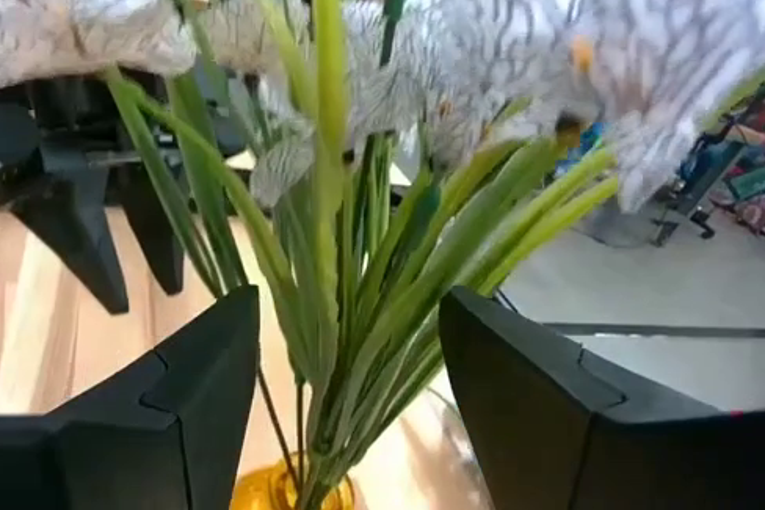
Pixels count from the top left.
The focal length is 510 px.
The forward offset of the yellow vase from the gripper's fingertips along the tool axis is 6cm.
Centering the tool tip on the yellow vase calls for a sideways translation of 3cm to the left.
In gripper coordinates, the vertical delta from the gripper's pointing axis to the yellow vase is 12cm down.
